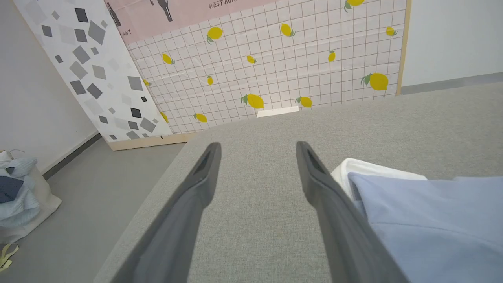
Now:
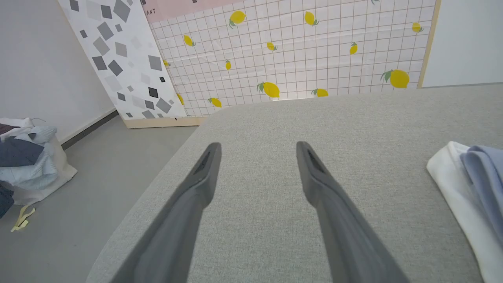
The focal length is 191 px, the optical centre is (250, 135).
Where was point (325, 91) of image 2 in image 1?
[308, 99]
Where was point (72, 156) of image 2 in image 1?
[55, 185]
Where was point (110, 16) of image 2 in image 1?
[85, 40]
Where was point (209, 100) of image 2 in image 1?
[194, 115]
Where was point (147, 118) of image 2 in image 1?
[132, 139]
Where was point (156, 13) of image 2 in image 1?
[132, 33]
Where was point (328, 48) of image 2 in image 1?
[307, 58]
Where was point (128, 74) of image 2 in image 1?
[108, 96]
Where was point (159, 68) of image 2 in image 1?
[140, 88]
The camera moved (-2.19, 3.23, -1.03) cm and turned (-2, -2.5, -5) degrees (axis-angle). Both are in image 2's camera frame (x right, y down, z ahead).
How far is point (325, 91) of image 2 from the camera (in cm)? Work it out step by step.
Same point in image 1: (308, 99)
Lens distortion: small
Corrected for the turn = (308, 99) rotated by (2, 2.5, 5) degrees = (321, 97)
Parallax in y = 97 - 91 = 6 px, too small to triangulate
Depth ≈ 95.3 cm
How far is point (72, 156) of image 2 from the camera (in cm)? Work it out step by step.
Same point in image 1: (55, 185)
Lens distortion: too large to triangulate
Depth ≈ 129.0 cm
